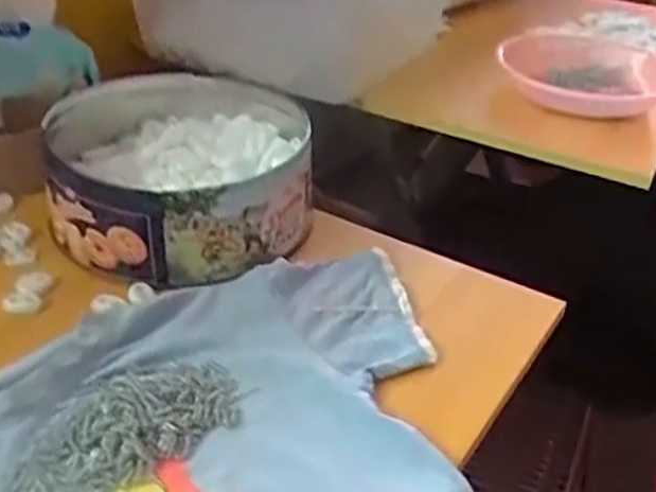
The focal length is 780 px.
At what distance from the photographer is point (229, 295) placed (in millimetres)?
490

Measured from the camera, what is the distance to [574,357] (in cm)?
104.3

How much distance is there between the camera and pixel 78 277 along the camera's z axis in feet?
1.671

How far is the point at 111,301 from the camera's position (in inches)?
19.10

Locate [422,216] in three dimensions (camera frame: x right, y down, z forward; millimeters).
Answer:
(125, -38, 1028)

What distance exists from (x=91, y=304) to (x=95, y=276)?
1.32 inches

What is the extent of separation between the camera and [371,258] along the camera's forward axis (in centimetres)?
53.7

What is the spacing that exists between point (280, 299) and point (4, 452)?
0.179 meters

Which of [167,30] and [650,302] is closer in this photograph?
[167,30]

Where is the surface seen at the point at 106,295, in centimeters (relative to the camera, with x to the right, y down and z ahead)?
(-13.9, 3.1, 49.3)

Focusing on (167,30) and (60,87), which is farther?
(167,30)

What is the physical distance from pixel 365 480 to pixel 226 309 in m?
0.147

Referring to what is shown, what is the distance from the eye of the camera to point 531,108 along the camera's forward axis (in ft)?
2.734

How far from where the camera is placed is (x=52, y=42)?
674 mm

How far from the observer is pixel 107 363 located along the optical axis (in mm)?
427

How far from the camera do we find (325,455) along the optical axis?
0.389 m

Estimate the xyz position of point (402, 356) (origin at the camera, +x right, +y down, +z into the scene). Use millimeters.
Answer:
(43, 65, 455)

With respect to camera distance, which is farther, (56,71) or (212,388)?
(56,71)

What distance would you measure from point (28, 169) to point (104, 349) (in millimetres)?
235

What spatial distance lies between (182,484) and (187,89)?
352mm

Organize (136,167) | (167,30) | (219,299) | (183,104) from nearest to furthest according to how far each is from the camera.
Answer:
(219,299)
(136,167)
(183,104)
(167,30)

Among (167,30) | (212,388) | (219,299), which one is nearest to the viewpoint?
(212,388)

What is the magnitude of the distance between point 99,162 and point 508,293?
12.16 inches
